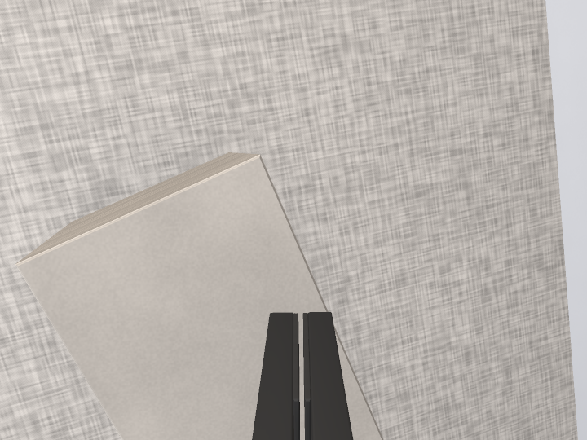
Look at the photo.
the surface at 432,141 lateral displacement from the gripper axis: 57 millimetres right
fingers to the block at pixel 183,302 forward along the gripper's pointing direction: 8 millimetres
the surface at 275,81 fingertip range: 105 millimetres
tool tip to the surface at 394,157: 108 millimetres
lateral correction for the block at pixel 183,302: left
